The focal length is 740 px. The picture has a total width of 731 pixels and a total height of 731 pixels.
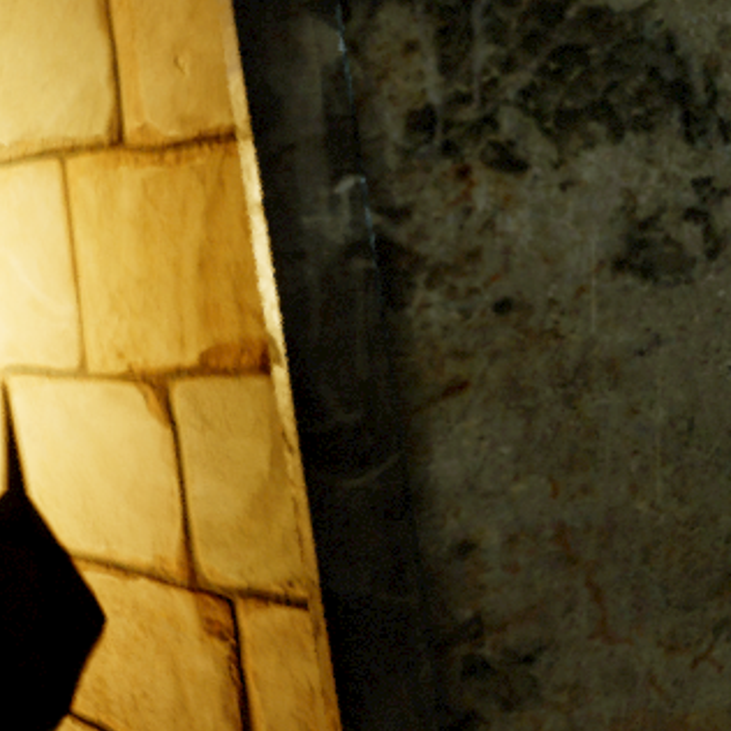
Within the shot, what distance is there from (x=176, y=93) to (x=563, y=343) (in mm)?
662

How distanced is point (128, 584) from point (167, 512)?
18 centimetres

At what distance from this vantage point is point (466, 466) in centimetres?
73

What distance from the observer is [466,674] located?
30.2 inches

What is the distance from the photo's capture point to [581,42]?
67 cm

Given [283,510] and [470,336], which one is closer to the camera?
[470,336]

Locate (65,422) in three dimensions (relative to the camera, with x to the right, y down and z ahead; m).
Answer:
(-0.50, 0.08, 1.36)

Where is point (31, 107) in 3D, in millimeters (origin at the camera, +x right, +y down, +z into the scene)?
(-543, -430, 1228)

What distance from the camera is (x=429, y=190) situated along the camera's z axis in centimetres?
67

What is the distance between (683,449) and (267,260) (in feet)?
1.53

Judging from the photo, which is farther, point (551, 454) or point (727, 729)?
point (727, 729)

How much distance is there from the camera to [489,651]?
77cm

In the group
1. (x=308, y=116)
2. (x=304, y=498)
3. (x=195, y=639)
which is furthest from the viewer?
(x=195, y=639)

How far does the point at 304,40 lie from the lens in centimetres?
60

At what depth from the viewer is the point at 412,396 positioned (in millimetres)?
708

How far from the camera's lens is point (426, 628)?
737mm

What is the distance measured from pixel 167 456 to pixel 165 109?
52cm

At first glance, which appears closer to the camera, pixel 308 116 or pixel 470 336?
pixel 308 116

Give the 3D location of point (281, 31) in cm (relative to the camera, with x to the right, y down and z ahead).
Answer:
(-7, -28, 59)

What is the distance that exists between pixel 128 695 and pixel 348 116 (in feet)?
3.78

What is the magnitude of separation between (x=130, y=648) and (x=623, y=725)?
34.2 inches

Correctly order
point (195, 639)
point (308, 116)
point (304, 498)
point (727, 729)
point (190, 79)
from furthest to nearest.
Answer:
point (195, 639) > point (190, 79) > point (727, 729) > point (304, 498) > point (308, 116)

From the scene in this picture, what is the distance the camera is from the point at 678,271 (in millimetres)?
726
